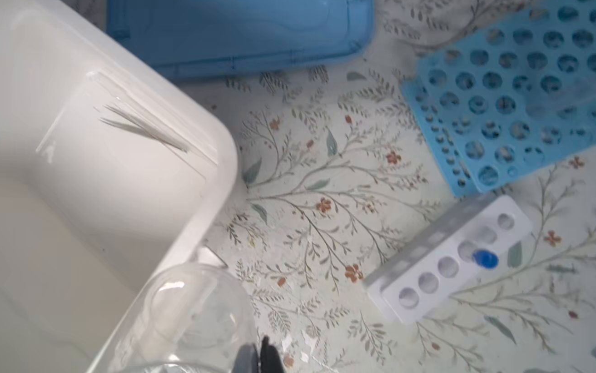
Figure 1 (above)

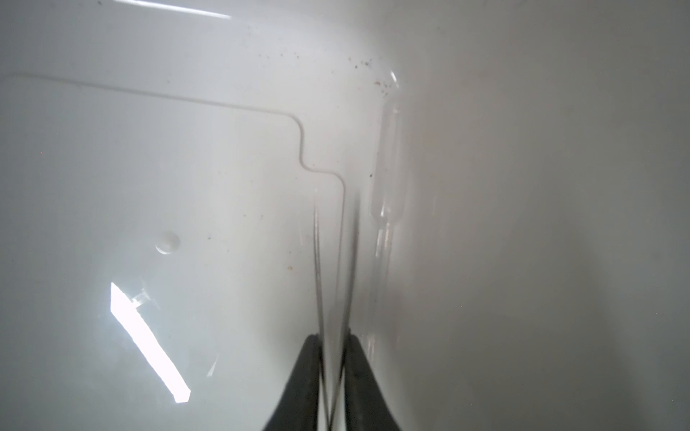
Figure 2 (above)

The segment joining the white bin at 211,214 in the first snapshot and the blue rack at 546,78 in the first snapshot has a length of 12.3 inches.
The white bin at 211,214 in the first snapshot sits 7.3 inches from the camera.
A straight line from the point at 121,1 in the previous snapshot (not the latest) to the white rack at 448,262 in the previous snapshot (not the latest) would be 19.1 inches long.
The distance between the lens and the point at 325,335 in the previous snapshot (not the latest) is 13.3 inches.
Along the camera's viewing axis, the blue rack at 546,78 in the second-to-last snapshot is 11.9 inches out.
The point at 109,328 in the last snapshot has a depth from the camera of 3.7 inches.
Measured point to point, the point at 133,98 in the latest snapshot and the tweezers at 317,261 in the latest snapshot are 3.6 inches apart.
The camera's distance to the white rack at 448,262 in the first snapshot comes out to 11.8 inches.
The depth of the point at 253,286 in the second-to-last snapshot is 13.7 inches.
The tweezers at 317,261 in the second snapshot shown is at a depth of 4.4 inches.
